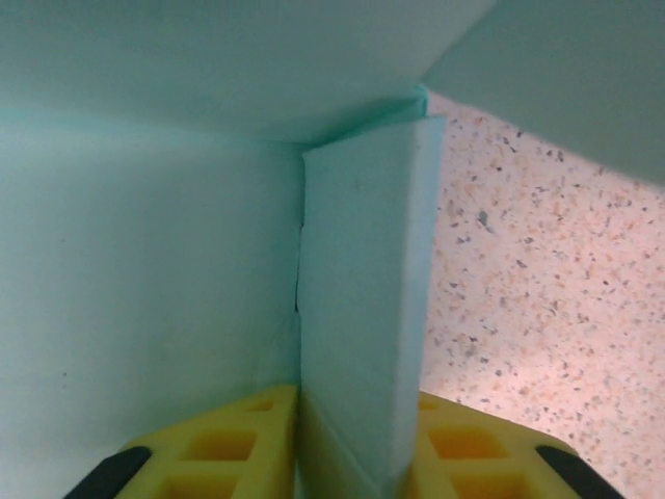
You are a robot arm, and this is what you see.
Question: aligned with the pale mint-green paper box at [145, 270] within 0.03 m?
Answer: no

